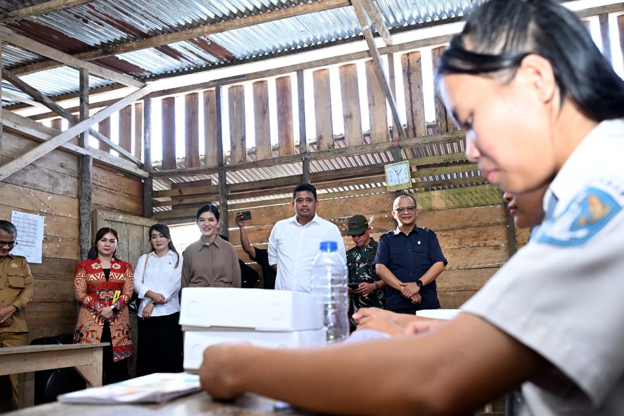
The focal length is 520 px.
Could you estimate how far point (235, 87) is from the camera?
713 centimetres

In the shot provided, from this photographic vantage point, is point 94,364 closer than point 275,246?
Yes

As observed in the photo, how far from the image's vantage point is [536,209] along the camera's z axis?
1.04m

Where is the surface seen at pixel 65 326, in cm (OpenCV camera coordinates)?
(-288, 138, 605)

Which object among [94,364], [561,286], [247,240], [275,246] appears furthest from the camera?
[247,240]

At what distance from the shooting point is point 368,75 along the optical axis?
21.5ft

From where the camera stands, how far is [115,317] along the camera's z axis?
5181mm

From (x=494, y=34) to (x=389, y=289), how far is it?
413 cm

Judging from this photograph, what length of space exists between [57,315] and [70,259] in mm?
655

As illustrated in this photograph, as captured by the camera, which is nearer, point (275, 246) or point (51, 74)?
point (275, 246)

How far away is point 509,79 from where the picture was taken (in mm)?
808

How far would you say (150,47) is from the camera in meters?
5.92

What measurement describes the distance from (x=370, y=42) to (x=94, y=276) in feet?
12.1

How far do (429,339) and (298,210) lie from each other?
14.9 feet

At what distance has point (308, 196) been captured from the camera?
518 cm

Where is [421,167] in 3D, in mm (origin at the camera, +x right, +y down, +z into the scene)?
(1310, -487, 6308)

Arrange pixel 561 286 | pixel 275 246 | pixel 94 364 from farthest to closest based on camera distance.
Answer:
pixel 275 246 → pixel 94 364 → pixel 561 286

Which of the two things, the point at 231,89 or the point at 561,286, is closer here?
the point at 561,286

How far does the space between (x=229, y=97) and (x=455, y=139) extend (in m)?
3.06

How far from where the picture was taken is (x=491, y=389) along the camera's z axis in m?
0.61

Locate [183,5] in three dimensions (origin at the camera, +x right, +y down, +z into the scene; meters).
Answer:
(-1.32, -2.08, 5.36)

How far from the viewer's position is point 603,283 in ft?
1.94

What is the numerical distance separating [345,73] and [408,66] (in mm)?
779
